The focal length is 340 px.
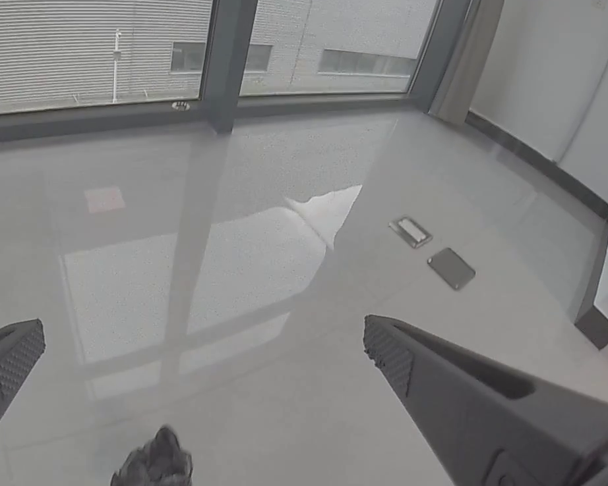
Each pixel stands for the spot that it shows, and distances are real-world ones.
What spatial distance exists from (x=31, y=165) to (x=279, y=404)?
87.9 cm

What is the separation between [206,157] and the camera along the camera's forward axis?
105.6 cm

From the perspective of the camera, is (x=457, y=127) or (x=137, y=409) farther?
(x=457, y=127)

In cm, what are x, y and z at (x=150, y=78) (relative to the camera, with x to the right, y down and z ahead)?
(-52.5, -56.9, 101.5)

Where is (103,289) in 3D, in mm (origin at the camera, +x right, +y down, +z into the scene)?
(-392, 111, 621)

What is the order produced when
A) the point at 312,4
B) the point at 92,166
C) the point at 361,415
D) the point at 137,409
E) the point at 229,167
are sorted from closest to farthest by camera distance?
1. the point at 137,409
2. the point at 361,415
3. the point at 92,166
4. the point at 229,167
5. the point at 312,4

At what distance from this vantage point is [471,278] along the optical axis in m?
1.035

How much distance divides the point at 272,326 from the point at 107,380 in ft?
1.094

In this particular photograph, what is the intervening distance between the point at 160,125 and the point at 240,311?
0.771 metres

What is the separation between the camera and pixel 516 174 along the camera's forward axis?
1.820 m

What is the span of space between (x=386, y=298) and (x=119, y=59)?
1.076 metres

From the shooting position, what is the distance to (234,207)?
93.1 centimetres

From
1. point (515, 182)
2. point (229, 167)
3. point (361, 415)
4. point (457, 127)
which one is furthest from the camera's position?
point (457, 127)

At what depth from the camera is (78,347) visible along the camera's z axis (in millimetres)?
526

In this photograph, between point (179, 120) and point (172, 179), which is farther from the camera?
point (179, 120)

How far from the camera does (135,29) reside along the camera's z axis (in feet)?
2.804

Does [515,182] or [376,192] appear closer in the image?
[376,192]

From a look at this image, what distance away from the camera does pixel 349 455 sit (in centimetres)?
58.5

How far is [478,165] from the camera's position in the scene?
5.636ft

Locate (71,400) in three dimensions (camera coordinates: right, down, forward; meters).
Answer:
(-0.350, 0.281, 0.465)

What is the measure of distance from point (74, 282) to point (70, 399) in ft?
0.802

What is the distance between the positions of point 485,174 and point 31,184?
1.891m

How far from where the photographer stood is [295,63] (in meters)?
1.363
